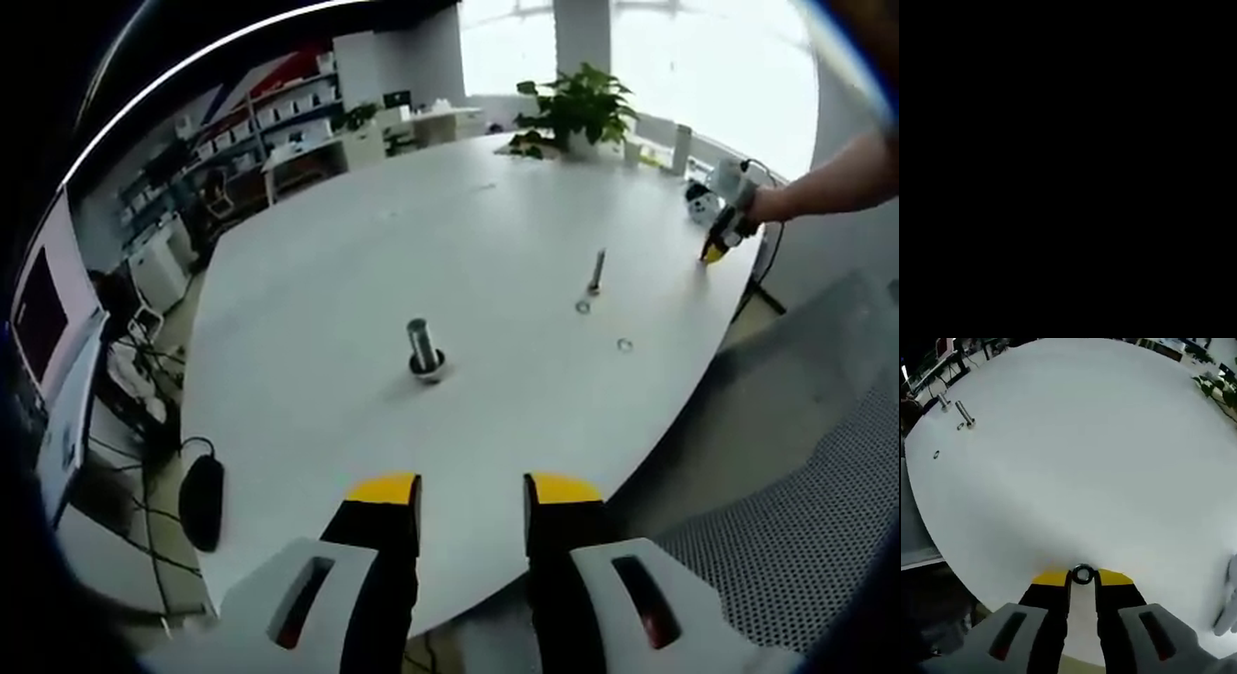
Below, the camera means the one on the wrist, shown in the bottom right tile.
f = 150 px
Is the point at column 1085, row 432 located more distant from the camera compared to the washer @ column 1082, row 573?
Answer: Yes.
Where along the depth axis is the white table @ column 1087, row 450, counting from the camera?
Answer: 6.2 inches.
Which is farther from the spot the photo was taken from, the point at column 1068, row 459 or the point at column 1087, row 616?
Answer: The point at column 1068, row 459.
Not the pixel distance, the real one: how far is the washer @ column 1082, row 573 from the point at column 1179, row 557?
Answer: 4.2 inches.
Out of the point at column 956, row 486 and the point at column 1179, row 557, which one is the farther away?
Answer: The point at column 956, row 486.
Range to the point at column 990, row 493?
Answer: 6.0 inches.
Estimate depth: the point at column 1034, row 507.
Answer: 5.6 inches.
